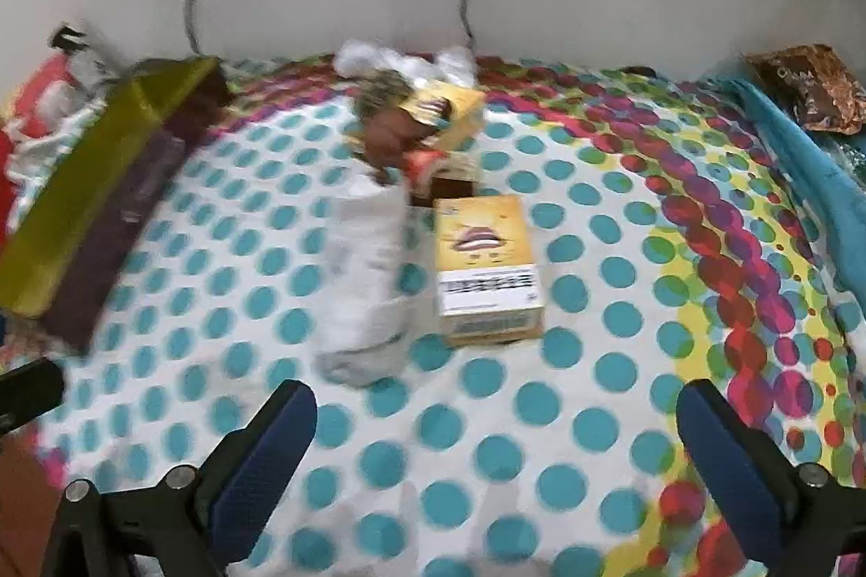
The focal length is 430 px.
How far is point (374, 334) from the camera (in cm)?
19.0
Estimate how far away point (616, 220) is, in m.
0.289
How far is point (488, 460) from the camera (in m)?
0.191
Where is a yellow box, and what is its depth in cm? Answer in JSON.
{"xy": [488, 267], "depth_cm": 22.3}
